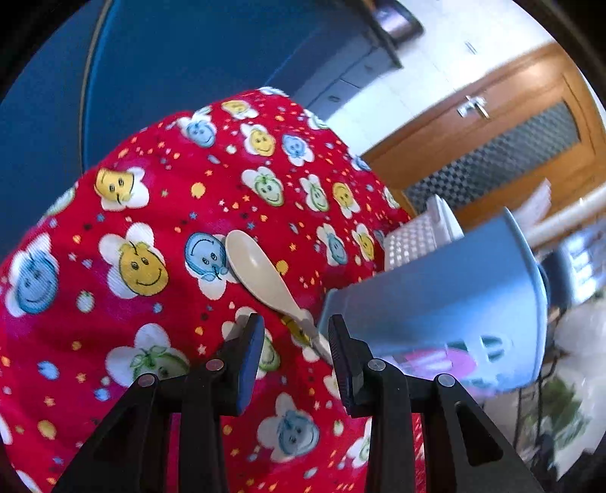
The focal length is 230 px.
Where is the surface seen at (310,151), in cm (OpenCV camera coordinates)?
(1.2, -11.4, 22.7)

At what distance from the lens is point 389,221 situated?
0.949 feet

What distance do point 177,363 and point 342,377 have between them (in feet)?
0.224

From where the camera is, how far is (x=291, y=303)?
5.73 inches

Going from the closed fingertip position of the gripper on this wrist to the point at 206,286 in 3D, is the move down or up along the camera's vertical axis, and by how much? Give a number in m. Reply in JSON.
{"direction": "up", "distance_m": 0.021}

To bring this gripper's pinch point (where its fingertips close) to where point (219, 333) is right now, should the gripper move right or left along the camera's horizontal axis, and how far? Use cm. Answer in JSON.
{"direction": "left", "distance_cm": 3.8}

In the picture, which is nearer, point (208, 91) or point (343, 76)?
point (208, 91)

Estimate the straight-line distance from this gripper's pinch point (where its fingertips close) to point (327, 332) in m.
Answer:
0.034

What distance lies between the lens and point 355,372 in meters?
0.074

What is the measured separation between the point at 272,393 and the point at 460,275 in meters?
0.111

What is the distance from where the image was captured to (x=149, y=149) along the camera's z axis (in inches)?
4.67

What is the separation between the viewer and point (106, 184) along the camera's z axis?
0.092 metres

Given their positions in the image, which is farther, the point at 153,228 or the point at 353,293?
the point at 353,293

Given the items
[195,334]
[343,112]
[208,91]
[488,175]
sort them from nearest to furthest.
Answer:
[195,334] < [208,91] < [488,175] < [343,112]

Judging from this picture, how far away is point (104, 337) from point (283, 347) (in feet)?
0.317

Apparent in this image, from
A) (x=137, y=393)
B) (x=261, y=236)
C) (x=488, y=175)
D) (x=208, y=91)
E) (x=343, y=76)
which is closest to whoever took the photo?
(x=137, y=393)

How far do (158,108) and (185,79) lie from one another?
0.079 metres

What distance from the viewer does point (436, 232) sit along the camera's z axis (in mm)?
192

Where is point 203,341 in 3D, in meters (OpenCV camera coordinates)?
(-0.044, 0.038, 0.097)

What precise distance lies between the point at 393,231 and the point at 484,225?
0.171 m

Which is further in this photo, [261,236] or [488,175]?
[488,175]

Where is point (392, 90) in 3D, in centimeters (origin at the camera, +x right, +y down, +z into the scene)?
(48.9, -88.2, 91.1)

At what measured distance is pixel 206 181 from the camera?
133mm

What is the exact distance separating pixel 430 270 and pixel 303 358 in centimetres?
9.1

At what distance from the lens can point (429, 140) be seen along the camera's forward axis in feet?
3.111

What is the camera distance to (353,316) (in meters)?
0.142

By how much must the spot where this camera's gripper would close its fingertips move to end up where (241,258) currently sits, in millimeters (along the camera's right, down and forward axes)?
(-33, -36, 4)
